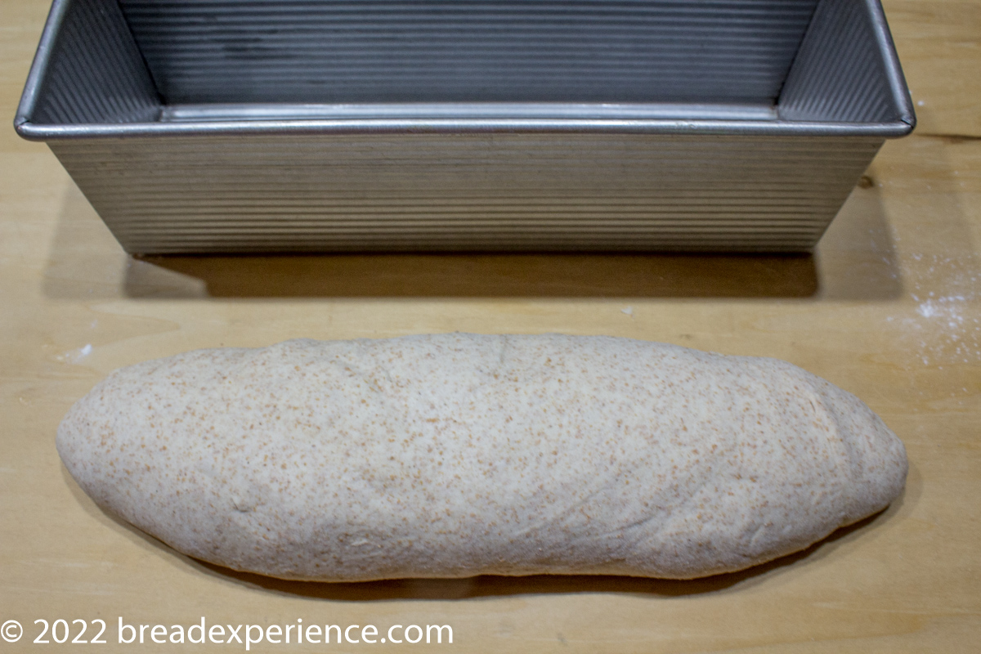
How far into the scene is the point at (827, 22), counting from the camera? Roughly is fine. -> 36 cm
Is the point at (131, 231) farther from the camera than the raw dough log at (481, 457), or is it the other way around? -> the point at (131, 231)
How far off is the point at (170, 285) from whoever took this picture? Roughly is fine. -> 35 cm
